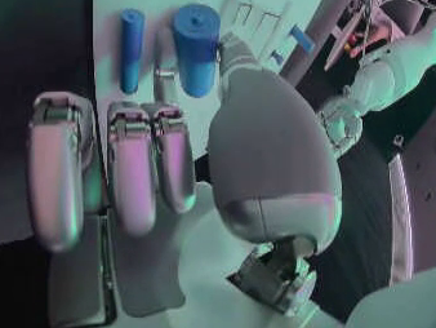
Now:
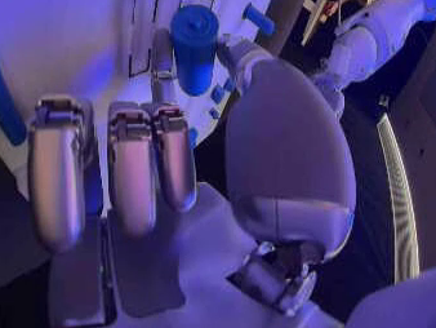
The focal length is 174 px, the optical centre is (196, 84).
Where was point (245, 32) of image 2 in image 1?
[287, 47]
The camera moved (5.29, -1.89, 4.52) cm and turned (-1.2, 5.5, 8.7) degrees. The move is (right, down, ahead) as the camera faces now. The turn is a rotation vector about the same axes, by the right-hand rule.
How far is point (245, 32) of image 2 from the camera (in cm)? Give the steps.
Match in image 1: (287, 47)
Lens distortion: too large to triangulate
Depth by eye ≈ 27.2 cm
